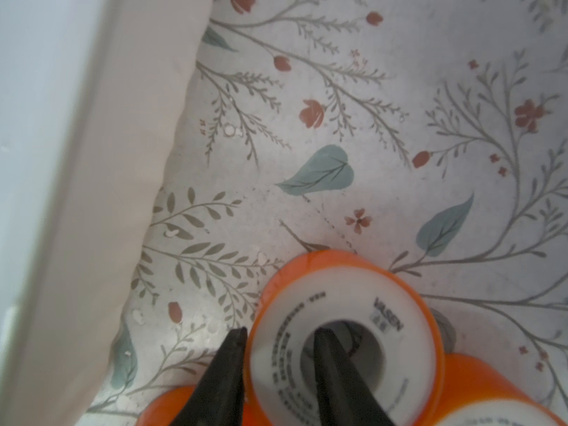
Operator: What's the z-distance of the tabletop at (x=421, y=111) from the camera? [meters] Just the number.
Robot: 0.108
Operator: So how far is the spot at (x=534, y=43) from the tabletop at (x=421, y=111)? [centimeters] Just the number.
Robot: 5.7
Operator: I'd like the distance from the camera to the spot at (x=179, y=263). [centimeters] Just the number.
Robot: 10.9
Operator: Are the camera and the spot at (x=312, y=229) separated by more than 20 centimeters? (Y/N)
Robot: N
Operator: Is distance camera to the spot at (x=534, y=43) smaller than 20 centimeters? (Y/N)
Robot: Y
